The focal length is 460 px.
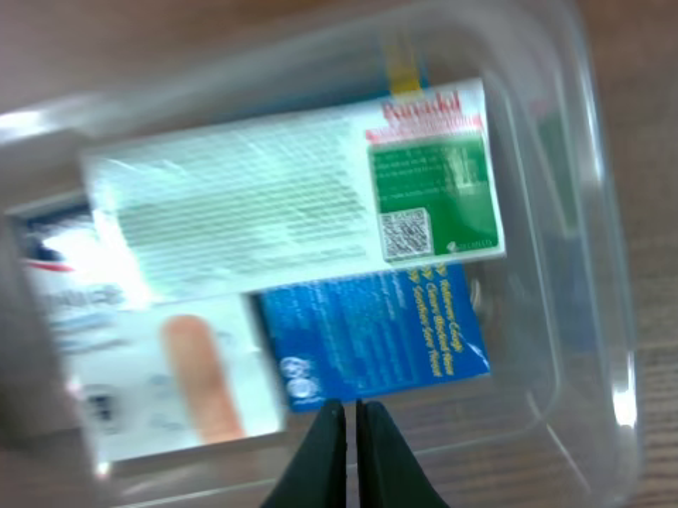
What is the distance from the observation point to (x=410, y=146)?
0.448ft

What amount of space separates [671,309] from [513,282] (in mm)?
74

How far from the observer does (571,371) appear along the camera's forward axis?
0.21 metres

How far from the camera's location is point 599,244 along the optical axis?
19.9 cm

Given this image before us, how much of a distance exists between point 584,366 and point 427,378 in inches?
3.53

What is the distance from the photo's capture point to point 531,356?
21.3 centimetres

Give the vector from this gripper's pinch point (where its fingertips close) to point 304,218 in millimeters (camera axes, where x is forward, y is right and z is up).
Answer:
(48, -15, 46)

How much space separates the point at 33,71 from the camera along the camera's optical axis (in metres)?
0.21

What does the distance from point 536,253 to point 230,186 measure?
0.453 feet

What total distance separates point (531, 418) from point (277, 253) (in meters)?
0.16

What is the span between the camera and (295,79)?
19.9cm

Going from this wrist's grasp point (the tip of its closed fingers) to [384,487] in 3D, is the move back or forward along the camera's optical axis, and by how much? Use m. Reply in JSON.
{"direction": "back", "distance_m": 0.036}

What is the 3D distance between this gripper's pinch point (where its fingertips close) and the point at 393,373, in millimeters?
84

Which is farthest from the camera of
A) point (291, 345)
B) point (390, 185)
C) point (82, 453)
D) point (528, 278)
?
point (82, 453)

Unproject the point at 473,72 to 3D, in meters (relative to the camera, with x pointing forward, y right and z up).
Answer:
(0.190, 0.057, 0.077)

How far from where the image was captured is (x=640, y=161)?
0.19 m

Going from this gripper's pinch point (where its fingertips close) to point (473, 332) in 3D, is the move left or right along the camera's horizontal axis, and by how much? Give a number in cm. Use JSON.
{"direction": "right", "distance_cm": 4.6}

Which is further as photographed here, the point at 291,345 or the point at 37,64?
the point at 37,64

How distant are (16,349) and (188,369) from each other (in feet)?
0.40

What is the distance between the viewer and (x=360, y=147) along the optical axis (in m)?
0.14

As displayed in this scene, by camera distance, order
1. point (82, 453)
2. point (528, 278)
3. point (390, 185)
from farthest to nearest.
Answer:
1. point (82, 453)
2. point (528, 278)
3. point (390, 185)

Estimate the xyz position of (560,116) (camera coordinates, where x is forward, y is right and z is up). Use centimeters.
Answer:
(19.0, 9.4, 5.9)

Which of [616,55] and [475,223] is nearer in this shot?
[475,223]

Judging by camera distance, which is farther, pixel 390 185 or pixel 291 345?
pixel 291 345

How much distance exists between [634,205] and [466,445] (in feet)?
0.45

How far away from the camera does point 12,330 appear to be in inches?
9.42

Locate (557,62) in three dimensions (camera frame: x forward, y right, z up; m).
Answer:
(0.185, 0.091, 0.080)
